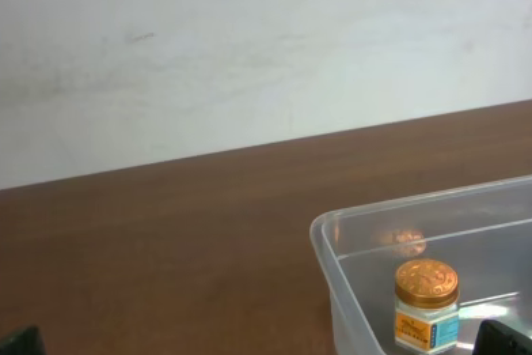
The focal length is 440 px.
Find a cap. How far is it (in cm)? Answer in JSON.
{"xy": [426, 278], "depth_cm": 28.2}
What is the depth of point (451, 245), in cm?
30.3
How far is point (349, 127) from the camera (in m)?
0.655
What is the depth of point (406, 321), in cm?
28.5
